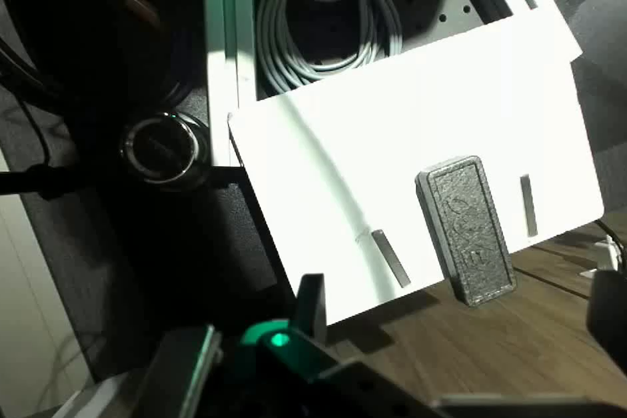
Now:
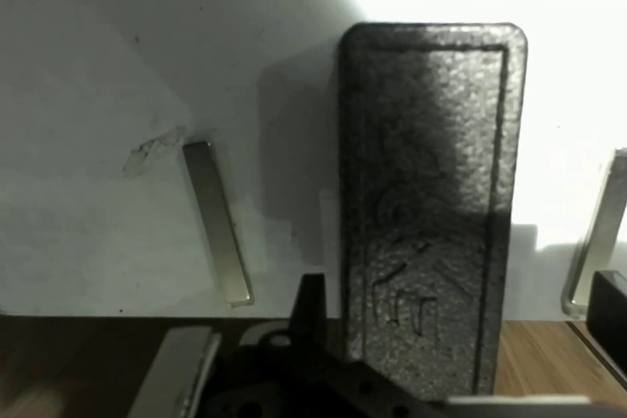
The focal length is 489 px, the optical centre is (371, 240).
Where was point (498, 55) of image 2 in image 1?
[480, 172]
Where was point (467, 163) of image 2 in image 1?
[483, 208]
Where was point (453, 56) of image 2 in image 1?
[466, 178]
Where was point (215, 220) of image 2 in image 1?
[394, 266]
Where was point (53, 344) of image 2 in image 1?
out of view
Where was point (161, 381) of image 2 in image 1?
on the gripper
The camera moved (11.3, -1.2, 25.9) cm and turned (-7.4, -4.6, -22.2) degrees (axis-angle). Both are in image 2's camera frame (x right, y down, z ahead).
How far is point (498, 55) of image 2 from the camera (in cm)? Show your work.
Match in image 1: (480, 172)
Lens distortion: small
With the camera's turn undone = (480, 172) rotated by (7.4, 4.6, 22.2) degrees = (555, 162)
Shift in y = 162 - 55 = 107 px
Pixels from centre = 162 - 240 = -78 px
Depth = (focal length × move down - pixels from centre × move ahead) / shift = (489 × (-1.2) - (-78) × 25.9) / 107 = (-586.8 - (-2020.2)) / 107 = 1433.4 / 107 = 13.4 cm
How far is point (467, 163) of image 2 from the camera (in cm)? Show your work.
Match in image 1: (483, 208)
Lens distortion: small
With the camera's turn undone = (483, 208) rotated by (7.4, 4.6, 22.2) degrees = (542, 198)
Shift in x = 542 - 467 = 75 px
Pixels from centre = 542 - 371 = 171 px
Depth = (focal length × move right - pixels from centre × move ahead) / shift = (489 × 11.3 - 171 × 25.9) / 75 = (5525.7 - 4428.9) / 75 = 1096.8 / 75 = 14.6 cm
